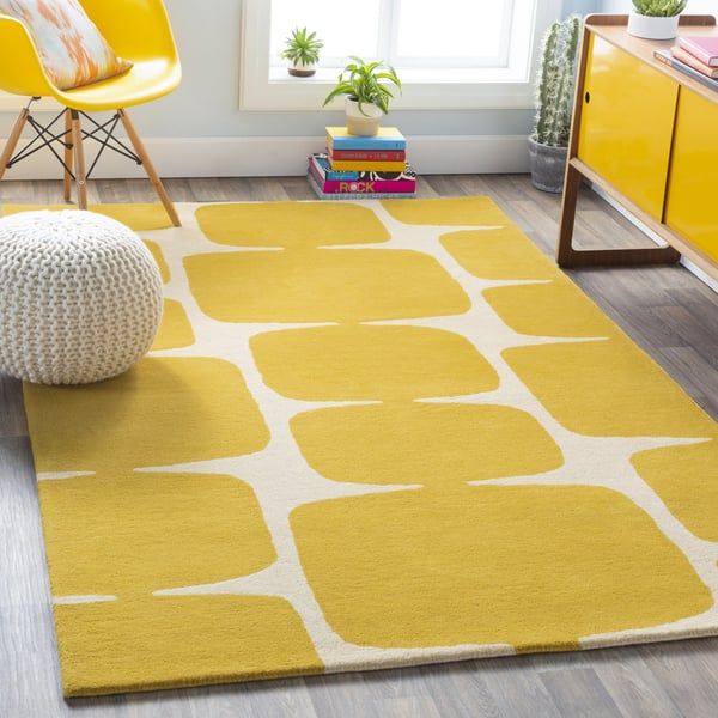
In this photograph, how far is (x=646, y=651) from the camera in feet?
7.44

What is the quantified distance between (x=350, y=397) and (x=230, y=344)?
0.40m

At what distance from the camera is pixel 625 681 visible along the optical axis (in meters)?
2.19

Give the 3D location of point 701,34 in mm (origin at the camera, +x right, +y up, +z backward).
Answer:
(954, 904, -3660)

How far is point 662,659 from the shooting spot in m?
2.25

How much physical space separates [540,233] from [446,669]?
2.24 metres

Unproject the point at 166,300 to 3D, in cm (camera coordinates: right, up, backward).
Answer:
(-51, 15, -349)

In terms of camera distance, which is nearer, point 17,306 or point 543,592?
point 543,592

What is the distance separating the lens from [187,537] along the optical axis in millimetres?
2473

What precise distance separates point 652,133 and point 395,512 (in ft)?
4.66

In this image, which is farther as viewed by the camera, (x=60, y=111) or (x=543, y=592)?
(x=60, y=111)

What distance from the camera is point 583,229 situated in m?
4.28

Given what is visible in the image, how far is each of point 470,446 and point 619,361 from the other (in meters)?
0.63

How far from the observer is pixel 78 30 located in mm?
3801

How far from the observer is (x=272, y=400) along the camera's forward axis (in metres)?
3.00

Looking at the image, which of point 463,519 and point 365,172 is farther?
point 365,172

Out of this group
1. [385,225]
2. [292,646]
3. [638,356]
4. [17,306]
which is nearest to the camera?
[292,646]

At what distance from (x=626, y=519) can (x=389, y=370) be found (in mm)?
779

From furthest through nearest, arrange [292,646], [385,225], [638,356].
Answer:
[385,225], [638,356], [292,646]

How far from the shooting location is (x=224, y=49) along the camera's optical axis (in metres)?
4.42

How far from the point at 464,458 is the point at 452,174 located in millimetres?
2177

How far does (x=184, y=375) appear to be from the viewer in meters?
3.09

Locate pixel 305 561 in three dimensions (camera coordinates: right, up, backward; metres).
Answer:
(-0.10, -0.37, -2.42)
